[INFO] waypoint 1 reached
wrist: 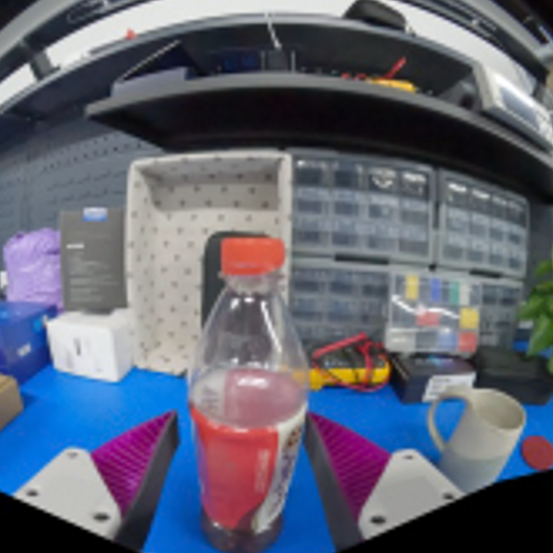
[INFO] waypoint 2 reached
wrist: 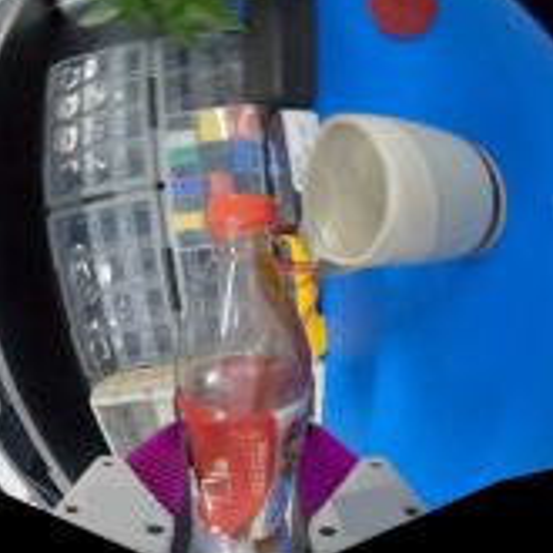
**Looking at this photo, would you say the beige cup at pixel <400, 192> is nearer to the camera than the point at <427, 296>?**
Yes

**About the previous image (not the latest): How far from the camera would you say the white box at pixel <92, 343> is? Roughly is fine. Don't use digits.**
Thirty-eight centimetres

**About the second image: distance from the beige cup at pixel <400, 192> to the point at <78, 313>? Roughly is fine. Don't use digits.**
Forty-four centimetres

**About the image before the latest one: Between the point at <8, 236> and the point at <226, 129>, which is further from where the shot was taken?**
The point at <8, 236>

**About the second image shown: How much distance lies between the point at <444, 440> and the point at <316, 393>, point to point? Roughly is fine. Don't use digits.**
Twenty-five centimetres

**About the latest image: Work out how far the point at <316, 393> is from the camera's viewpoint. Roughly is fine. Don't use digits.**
Forty-two centimetres

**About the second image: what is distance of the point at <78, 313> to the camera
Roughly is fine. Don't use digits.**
Thirty-six centimetres

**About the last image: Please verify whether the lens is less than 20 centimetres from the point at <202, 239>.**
No

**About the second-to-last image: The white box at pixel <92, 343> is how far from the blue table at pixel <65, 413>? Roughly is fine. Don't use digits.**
Thirteen centimetres

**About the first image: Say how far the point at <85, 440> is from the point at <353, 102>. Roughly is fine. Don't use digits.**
Fifty-six centimetres

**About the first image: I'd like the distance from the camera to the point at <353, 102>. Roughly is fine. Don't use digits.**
Thirty-five centimetres

